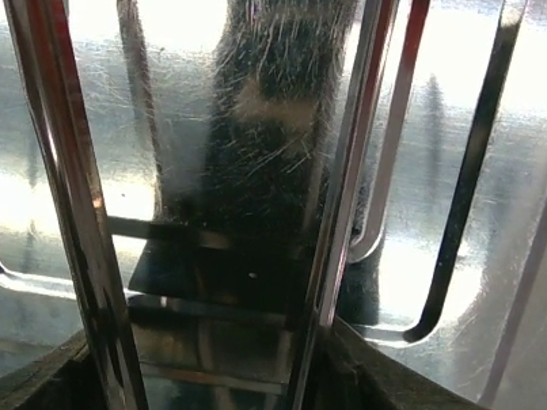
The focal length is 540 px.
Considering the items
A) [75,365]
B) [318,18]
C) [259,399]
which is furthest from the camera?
[259,399]

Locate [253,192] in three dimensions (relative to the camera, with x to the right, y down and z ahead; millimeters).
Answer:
(-6, -3, 143)

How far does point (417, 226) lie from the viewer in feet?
0.474

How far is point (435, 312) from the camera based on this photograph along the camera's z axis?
5.92 inches

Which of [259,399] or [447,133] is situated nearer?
[447,133]

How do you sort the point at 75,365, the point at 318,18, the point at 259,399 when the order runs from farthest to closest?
the point at 259,399
the point at 318,18
the point at 75,365

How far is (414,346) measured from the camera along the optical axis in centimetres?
15.3

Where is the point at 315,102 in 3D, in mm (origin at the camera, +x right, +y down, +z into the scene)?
(10, -25, 137)

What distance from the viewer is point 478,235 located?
145 millimetres

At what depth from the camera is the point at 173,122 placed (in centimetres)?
13.9

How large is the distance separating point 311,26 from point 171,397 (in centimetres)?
11.3

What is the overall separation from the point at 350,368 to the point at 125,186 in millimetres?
80

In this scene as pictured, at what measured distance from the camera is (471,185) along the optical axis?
14.1 centimetres

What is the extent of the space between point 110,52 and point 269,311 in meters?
0.081

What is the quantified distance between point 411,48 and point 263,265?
0.218ft

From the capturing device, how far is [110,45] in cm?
13.5

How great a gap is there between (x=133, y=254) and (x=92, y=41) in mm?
57

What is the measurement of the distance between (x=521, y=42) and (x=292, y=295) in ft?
0.277

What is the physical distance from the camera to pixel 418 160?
14.0cm

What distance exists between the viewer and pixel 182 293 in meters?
0.151

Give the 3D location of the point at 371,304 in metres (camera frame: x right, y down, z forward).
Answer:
(0.027, 0.028, 0.150)

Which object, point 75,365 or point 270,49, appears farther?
point 270,49

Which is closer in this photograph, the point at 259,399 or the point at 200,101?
the point at 200,101
